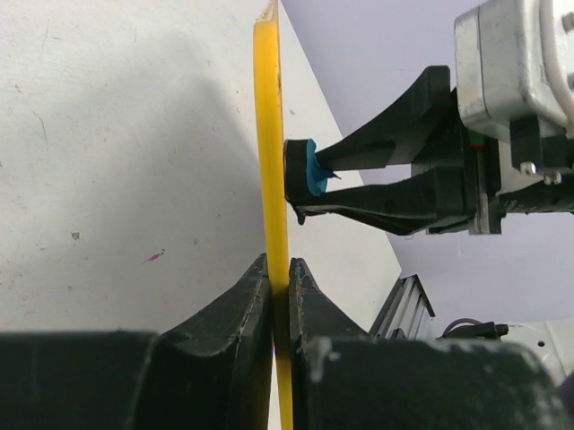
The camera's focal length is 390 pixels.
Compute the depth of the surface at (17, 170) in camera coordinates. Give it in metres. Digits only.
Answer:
0.212
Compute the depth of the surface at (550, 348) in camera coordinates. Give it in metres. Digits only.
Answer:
0.389
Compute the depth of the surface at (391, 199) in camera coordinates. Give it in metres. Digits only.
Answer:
0.208
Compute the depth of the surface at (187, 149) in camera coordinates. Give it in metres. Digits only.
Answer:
0.339
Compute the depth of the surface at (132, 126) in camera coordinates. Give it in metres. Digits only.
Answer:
0.294
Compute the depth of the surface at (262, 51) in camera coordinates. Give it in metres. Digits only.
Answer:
0.089
